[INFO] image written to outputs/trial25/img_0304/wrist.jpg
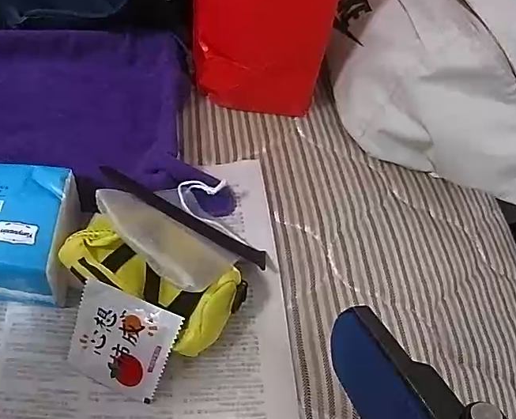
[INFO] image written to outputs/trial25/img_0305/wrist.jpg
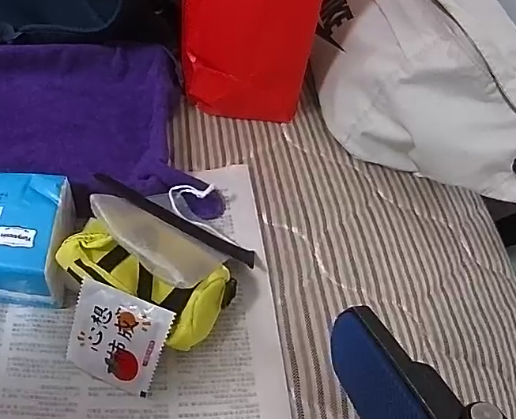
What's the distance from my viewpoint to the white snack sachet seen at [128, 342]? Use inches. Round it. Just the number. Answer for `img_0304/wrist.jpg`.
11
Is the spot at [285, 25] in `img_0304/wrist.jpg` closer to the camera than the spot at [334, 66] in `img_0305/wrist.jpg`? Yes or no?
yes
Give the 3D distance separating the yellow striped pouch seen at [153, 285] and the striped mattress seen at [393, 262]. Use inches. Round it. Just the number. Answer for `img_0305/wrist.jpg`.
8
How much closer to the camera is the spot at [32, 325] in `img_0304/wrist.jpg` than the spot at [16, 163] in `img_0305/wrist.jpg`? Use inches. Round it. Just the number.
4
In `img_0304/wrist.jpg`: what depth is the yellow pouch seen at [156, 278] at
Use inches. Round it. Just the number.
11
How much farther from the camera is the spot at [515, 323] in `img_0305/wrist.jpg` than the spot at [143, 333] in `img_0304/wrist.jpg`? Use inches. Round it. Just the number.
4
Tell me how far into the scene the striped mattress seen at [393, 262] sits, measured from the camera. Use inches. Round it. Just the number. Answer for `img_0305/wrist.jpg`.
16
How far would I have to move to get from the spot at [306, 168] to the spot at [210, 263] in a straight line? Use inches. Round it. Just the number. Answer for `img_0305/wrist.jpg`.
7
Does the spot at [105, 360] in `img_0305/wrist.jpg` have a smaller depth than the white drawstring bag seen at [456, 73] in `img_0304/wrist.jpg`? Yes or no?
yes
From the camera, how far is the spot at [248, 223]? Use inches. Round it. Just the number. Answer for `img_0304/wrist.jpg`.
15
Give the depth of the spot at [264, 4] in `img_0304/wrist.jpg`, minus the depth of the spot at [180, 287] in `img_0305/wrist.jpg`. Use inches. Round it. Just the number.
4
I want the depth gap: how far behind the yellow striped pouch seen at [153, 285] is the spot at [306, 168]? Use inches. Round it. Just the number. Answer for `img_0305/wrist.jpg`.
6
